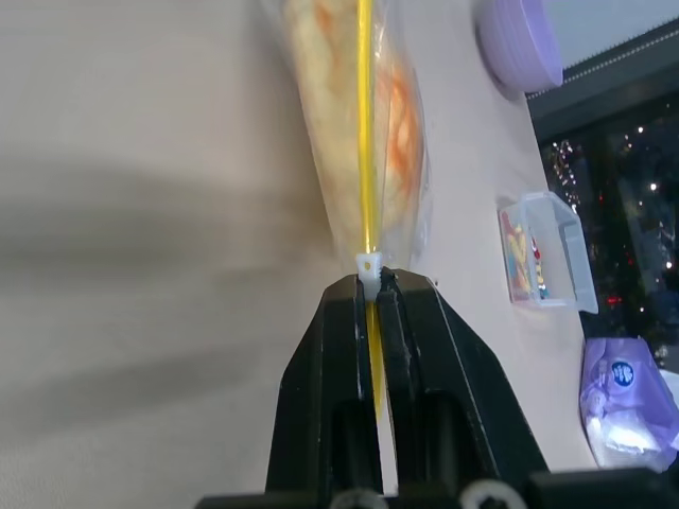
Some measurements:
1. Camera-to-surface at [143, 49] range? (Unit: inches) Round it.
6 inches
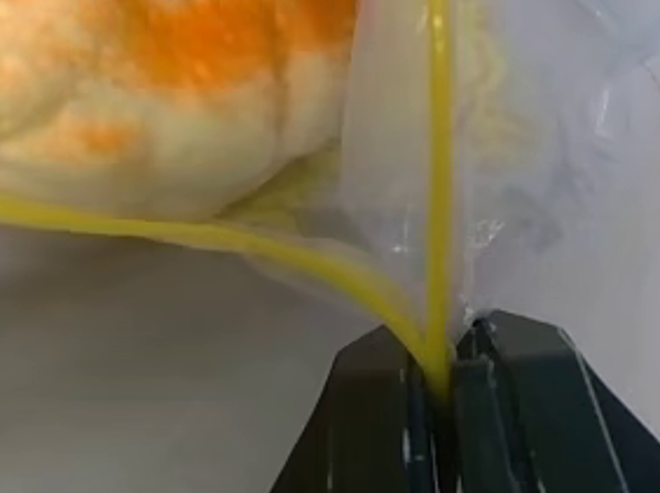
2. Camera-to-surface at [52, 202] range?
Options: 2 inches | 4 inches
4 inches
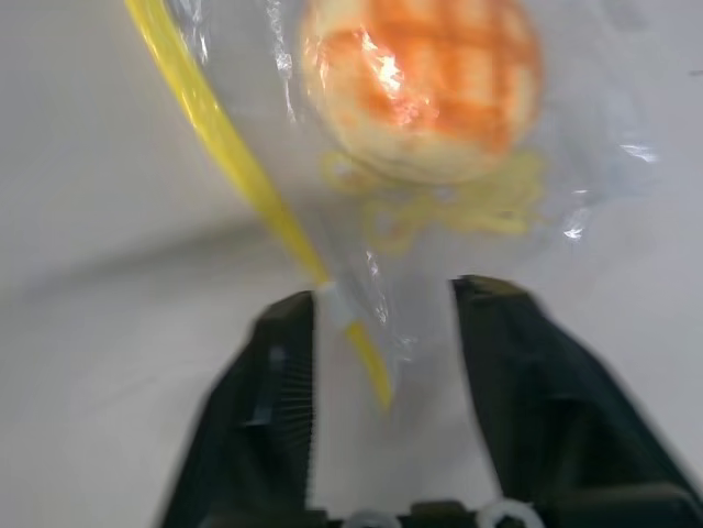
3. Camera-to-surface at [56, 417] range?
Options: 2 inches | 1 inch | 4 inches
4 inches
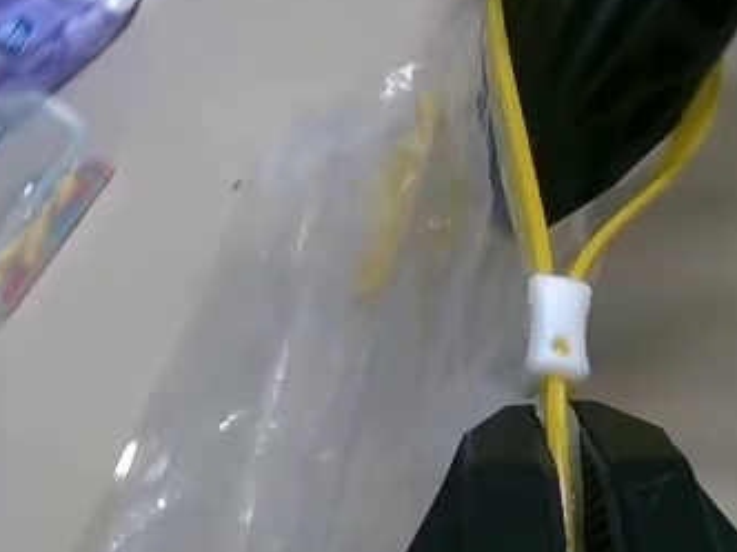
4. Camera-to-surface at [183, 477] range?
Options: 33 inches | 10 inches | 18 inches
10 inches
